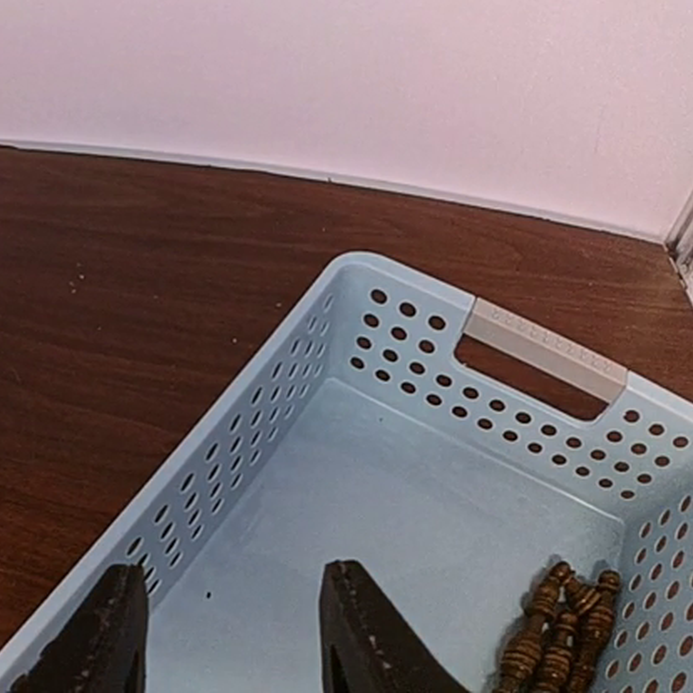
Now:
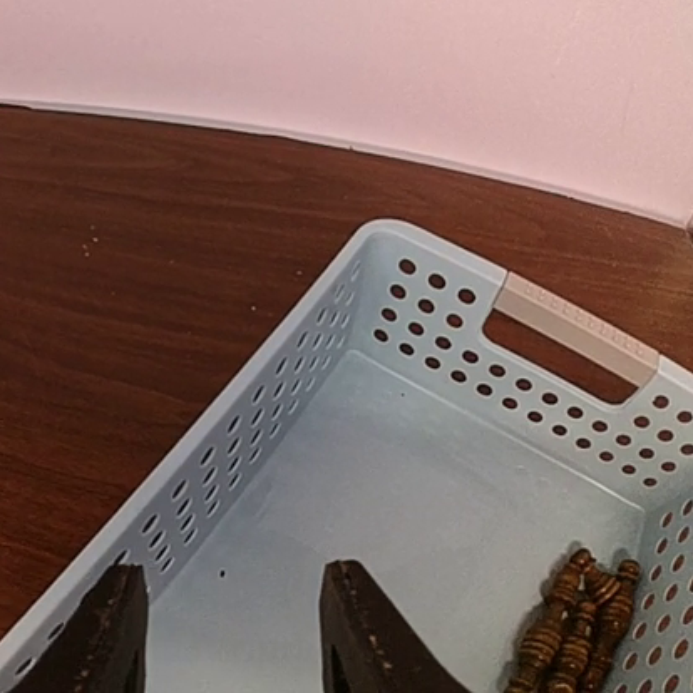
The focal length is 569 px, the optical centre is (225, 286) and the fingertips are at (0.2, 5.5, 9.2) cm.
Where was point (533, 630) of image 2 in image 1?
[515, 642]
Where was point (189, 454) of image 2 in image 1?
[170, 479]
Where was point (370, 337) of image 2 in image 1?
[347, 365]
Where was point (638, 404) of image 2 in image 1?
[610, 419]
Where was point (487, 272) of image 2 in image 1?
[455, 298]
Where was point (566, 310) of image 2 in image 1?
[533, 332]
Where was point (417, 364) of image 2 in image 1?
[393, 389]
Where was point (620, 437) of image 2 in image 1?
[594, 452]
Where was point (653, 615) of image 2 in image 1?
[633, 623]
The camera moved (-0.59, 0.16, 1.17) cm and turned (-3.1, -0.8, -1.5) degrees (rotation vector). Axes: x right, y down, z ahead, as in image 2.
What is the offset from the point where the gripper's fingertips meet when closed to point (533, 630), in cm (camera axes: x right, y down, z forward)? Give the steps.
In image 1: (515, 642)
Lens distortion: too large to triangulate
Depth by eye ≈ 18.3 cm
Right of the camera ≈ 12.9 cm
Down from the camera ≈ 14.4 cm
From the fingertips = (right, down, depth) - fingertips = (12.9, 14.4, 18.3) - (0.2, 5.5, 9.2) = (12.7, 8.9, 9.1) cm
Is that point where the fingertips would close? no
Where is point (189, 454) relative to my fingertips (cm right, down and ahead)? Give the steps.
In image 1: (170, 479)
Lens distortion: too large to triangulate
Depth by eye ≈ 16.5 cm
Right of the camera = (x - centre x) · depth / focal length = (189 - 225) · 16.5 / 569 = -1.0 cm
Down from the camera = (y - centre y) · depth / focal length = (454 - 286) · 16.5 / 569 = 4.9 cm
From the fingertips = (right, down, depth) - fingertips = (-1.0, 4.9, 16.5) - (0.2, 5.5, 9.2) = (-1.2, -0.6, 7.3) cm
Is that point where the fingertips would close? no
